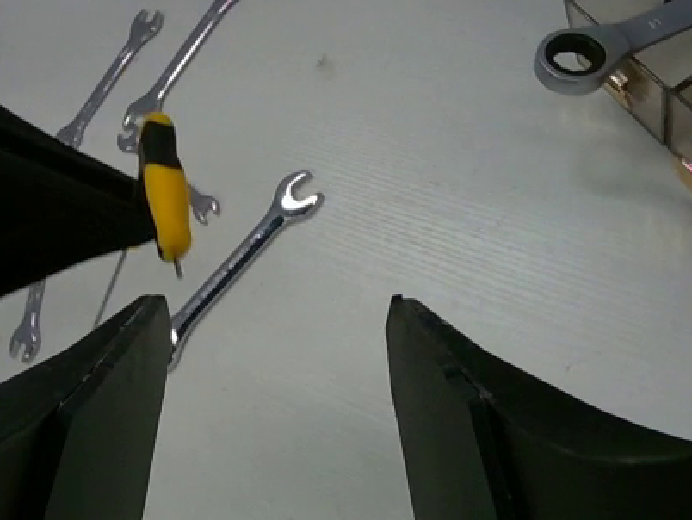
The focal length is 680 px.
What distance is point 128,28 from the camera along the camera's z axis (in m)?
0.596

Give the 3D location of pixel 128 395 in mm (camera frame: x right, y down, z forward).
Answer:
(-36, 22, 111)

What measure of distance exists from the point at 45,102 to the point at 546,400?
2.065 ft

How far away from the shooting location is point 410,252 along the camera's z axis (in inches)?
17.05

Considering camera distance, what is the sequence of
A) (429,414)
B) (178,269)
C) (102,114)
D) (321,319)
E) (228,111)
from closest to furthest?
(429,414), (321,319), (178,269), (228,111), (102,114)

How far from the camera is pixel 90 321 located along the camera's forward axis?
1.684ft

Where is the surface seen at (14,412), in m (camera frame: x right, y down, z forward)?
(-0.040, 0.019, 0.080)

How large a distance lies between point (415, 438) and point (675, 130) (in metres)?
0.304

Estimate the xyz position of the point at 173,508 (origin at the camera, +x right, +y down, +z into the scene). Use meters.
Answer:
(-0.113, 0.162, 0.442)

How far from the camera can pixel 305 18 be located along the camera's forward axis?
0.520 metres

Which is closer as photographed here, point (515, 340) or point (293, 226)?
point (515, 340)

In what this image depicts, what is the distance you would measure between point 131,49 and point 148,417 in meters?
0.530

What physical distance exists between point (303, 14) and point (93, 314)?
287mm

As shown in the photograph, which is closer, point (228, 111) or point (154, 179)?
point (154, 179)

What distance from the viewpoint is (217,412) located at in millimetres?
451

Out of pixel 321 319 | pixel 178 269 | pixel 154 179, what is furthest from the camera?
pixel 178 269

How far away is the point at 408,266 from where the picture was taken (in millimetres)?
431

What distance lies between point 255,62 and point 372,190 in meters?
0.158

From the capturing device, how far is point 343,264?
1.469 ft

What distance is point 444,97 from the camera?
0.456 meters

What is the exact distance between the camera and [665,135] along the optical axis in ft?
1.253

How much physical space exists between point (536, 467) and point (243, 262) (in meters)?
0.420

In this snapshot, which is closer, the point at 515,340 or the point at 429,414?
the point at 429,414
